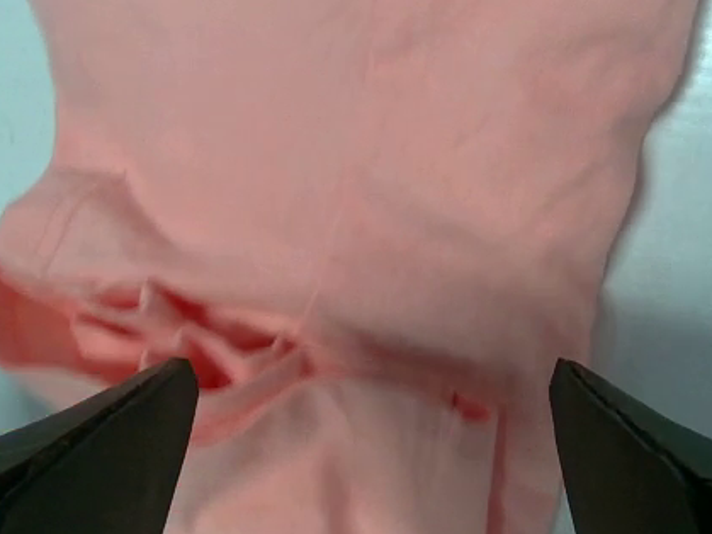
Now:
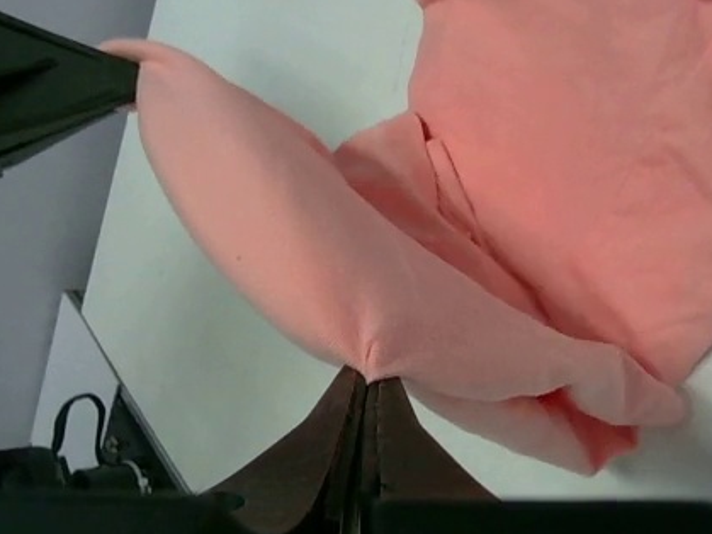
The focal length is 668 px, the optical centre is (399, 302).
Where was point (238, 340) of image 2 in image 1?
out of view
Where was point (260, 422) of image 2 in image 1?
out of view
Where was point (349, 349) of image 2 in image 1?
moved
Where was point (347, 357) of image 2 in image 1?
moved
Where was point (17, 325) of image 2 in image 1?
out of view
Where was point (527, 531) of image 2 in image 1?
on the gripper
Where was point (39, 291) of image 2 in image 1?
out of view
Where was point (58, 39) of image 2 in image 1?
out of view
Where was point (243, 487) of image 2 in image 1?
on the gripper
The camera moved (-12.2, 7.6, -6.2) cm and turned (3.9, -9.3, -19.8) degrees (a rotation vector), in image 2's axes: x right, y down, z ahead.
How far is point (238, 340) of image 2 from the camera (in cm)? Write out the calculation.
Match in image 1: out of view, so can't triangulate
Depth ≈ 52.8 cm
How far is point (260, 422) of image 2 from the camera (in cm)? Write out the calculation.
Match in image 1: out of view, so can't triangulate
Depth ≈ 50.4 cm
